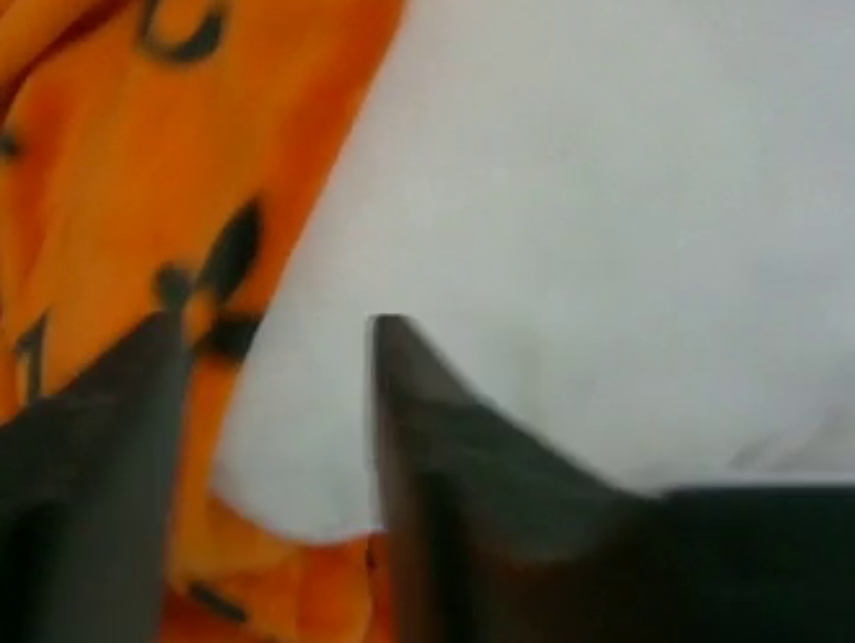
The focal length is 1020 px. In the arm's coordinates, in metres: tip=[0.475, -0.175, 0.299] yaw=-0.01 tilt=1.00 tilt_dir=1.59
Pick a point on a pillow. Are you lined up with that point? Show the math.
Pillow: pixel (739, 156)
Going straight down, the gripper lands at: (316, 333)
Gap right in the picture ≈ 0.111 m
Gap up in the picture ≈ 0.045 m
Picture right, in the arm's axes = (cos(yaw), sin(yaw)) = (cos(-0.01), sin(-0.01)) = (1.000, -0.010)
Picture up, in the arm's axes = (-sin(yaw), cos(yaw)) = (0.010, 1.000)
Move = gap right × picture right + gap up × picture up = 0.111 × (1.000, -0.010) + 0.045 × (0.010, 1.000) = (0.111, 0.044) m
New position = tip + move = (0.475, -0.175) + (0.111, 0.044) = (0.586, -0.131) m
Distance to move = √(0.111² + 0.044²) = 0.119 m
Lined up (within 0.02 m)? 0.119 ≥ 0.02, so no
